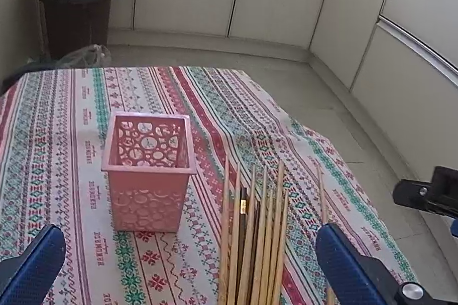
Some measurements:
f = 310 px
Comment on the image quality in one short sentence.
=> The image is somewhat soft and low in resolution, but the main objects are easy to make out.
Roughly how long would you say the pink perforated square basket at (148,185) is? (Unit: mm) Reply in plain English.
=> Tip to tip, the pink perforated square basket at (148,185) measures about 118 mm.
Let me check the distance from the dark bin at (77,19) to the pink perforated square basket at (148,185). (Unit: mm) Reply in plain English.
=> Measured point to point, the dark bin at (77,19) and the pink perforated square basket at (148,185) are 821 mm apart.
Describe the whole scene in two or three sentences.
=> A table covered with a patterned red, green and white cloth holds a pink square basket and a row of thin sticks, mostly light wood with a couple of darker ones. Dark gripper fingers reach in from the lower left and right edges. Behind the table are a tiled floor, pale panels and a dark container in the top left.
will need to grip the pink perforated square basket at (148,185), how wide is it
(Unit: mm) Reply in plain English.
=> The pink perforated square basket at (148,185) is roughly 73 mm across.
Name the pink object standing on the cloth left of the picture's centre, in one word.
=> Basket
